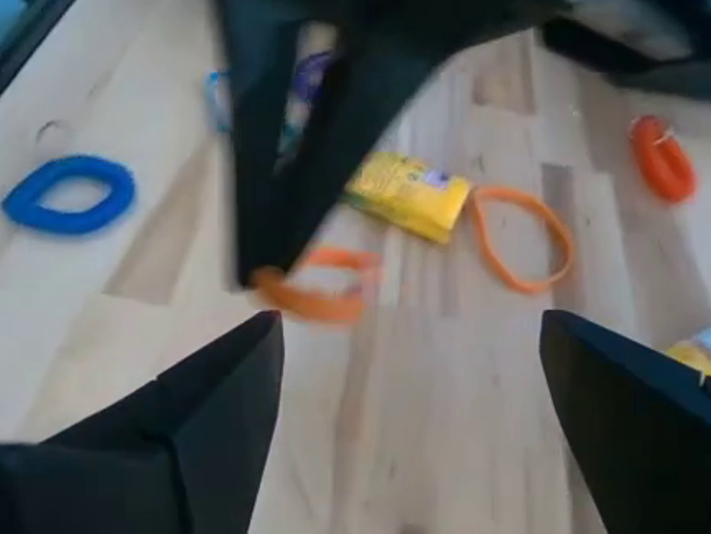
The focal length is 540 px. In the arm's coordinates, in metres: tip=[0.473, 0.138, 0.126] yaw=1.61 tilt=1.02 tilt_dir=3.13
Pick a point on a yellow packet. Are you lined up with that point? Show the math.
Yellow packet: at (400, 190)
Where the gripper would land if it went straight down: (374, 485)
Offset right in the picture ~ 0.012 m
Offset up in the picture ~ 0.139 m
Picture right, in the arm's axes = (cos(yaw), sin(yaw)) = (cos(1.61), sin(1.61)) = (-0.039, 0.999)
Picture up, in the arm's axes = (-sin(yaw), cos(yaw)) = (-0.999, -0.039)
Move = offset right * picture right + offset up * picture up = 0.012 * (-0.039, 0.999) + 0.139 * (-0.999, -0.039) = (-0.139, 0.007) m
Goal = tip + move = (0.473, 0.138) + (-0.139, 0.007) = (0.334, 0.145) m
Length of the move = sqrt((-0.139)**2 + 0.007**2) = 0.139 m
Lined up (within 0.02 m)? 0.139 >= 0.02, so no
